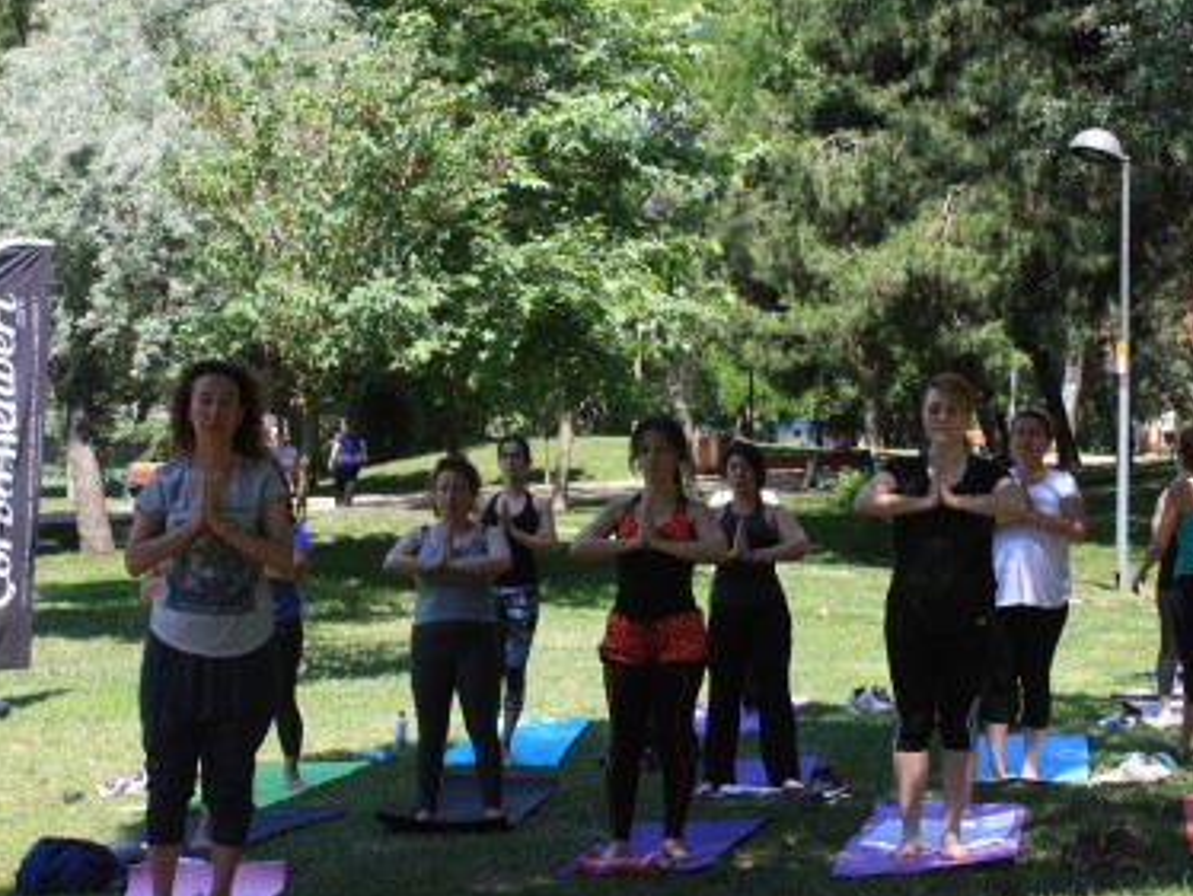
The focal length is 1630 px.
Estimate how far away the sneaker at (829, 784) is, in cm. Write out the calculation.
Opposite edges: (803, 788), (850, 788)
Physical size parallel to the image plane ≈ 21.7 cm
Apparent size = 850 − 803 = 47 px
Depth = focal length × physical size / apparent size = 1630 × 21.7 / 47 = 752.6 cm
